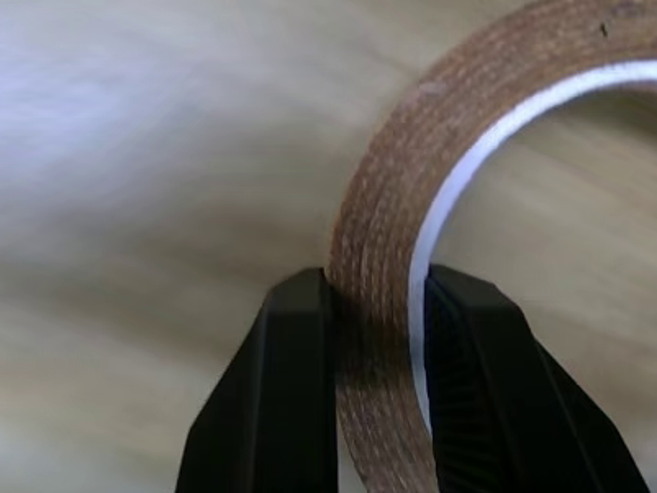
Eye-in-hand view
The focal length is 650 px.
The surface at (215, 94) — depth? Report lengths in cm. About 10.4 cm.
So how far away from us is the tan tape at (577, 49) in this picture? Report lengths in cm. About 10.0 cm.
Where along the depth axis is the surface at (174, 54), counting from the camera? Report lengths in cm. About 10.2 cm.
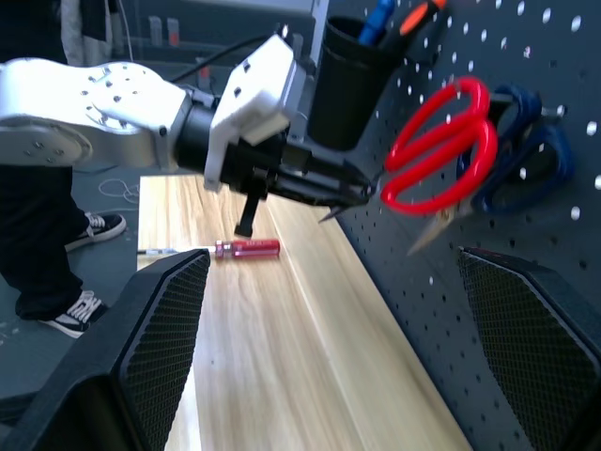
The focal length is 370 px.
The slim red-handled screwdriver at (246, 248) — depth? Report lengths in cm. About 47.5 cm.
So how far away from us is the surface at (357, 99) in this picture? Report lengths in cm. About 33.5 cm.
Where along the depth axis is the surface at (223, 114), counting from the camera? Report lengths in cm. About 20.7 cm.
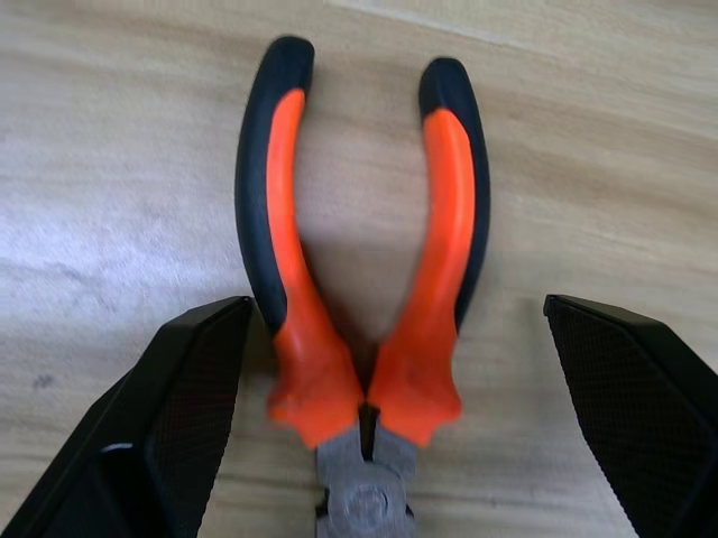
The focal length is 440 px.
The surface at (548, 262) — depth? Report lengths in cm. About 12.0 cm.
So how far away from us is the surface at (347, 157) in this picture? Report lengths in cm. About 11.2 cm.
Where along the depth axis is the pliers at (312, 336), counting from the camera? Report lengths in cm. About 9.1 cm.
